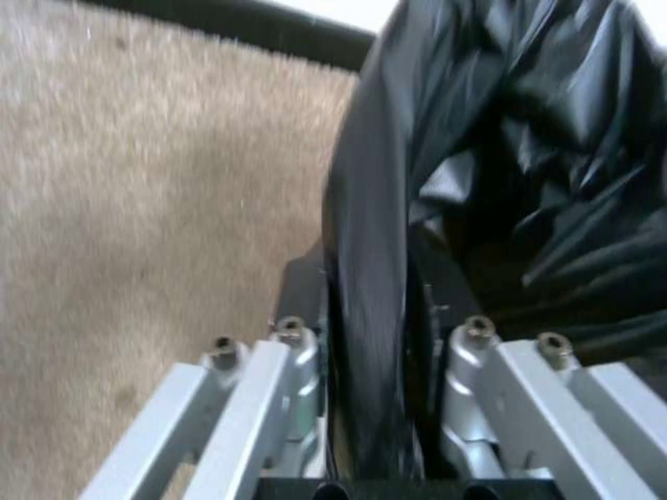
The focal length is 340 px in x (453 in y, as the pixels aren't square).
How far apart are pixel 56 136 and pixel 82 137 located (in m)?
0.02

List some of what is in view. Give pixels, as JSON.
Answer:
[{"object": "trash bag", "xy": [556, 138]}]

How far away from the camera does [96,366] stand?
295 millimetres

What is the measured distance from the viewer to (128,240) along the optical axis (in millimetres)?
327

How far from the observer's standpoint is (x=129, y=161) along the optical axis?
34.5 cm

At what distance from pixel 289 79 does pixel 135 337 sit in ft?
0.93

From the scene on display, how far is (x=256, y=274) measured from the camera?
362 mm

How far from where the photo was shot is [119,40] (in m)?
0.37

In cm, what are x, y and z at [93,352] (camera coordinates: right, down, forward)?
(-21.3, 6.8, 29.7)

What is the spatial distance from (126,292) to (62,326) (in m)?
0.05

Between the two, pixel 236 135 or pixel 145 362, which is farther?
pixel 236 135

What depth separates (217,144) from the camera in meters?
0.38

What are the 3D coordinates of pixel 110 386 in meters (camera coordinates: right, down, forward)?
(-0.197, 0.090, 0.295)

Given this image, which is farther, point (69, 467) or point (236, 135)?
point (236, 135)

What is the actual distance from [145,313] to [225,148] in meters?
0.16

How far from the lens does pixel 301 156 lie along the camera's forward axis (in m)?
0.42

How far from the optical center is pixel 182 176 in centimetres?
36.0

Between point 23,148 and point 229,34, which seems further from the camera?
point 229,34
